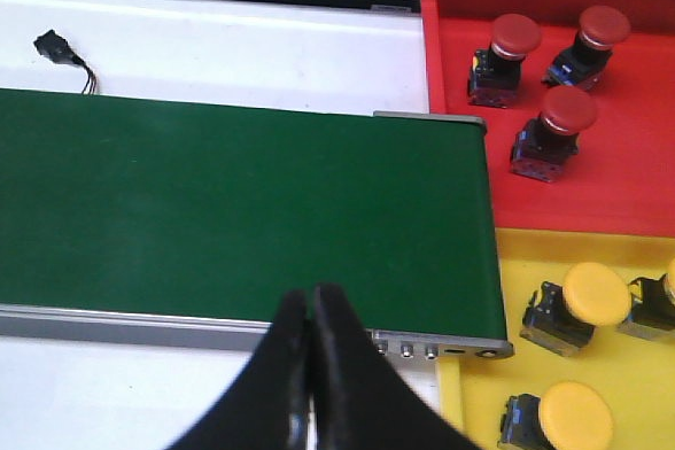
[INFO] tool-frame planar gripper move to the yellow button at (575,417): 13.2 cm to the right, then 14.2 cm down.
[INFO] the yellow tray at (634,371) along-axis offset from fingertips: 20.2 cm.
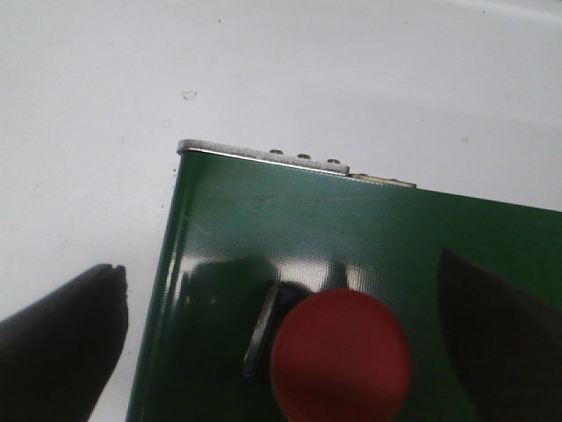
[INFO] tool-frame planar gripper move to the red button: 1.6 cm to the right, then 1.2 cm down.
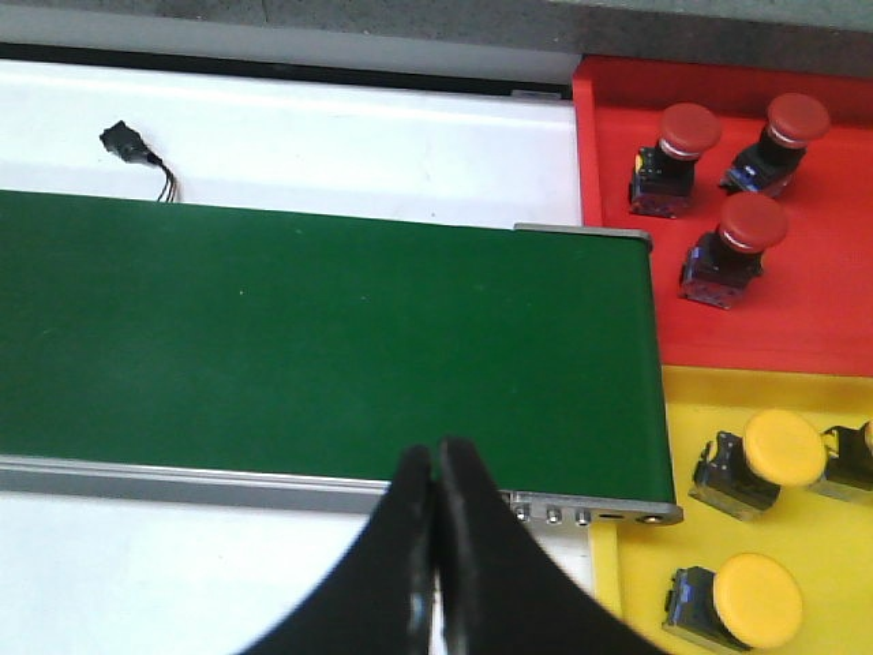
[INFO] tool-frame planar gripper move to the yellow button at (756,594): 13.3 cm to the right, then 13.7 cm down.
